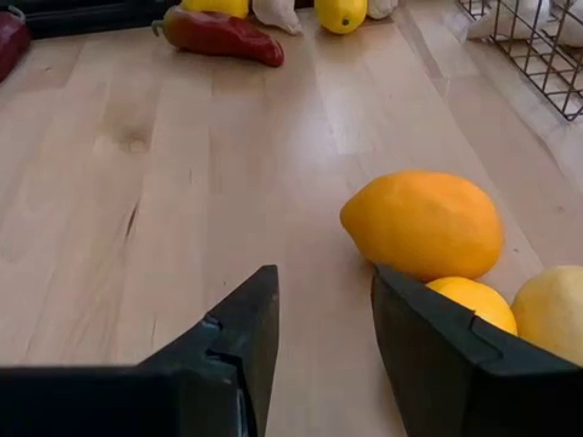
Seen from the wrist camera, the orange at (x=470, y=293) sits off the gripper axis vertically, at 3.1 cm down.
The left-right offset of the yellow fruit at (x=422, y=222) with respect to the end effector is 5.3 cm to the right.
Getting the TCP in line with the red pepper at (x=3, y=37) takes 28.5 cm to the left and 8.7 cm up.
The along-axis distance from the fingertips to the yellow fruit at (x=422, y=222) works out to 7.5 cm.
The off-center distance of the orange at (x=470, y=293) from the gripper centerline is 6.7 cm to the right.
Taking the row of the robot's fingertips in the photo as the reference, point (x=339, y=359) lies below it.
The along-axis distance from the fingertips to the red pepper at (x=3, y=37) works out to 32.1 cm.
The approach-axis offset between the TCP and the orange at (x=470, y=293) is 4.7 cm.
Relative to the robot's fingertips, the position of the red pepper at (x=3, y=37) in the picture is higher.
